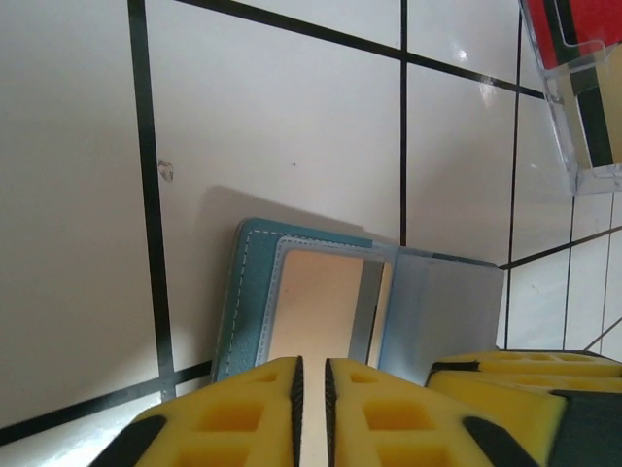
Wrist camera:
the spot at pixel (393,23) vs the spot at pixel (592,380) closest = spot at pixel (592,380)
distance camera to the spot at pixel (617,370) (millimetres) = 125
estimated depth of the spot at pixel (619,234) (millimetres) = 368
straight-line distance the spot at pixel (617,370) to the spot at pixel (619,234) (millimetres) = 317
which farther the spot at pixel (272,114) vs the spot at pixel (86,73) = spot at pixel (272,114)
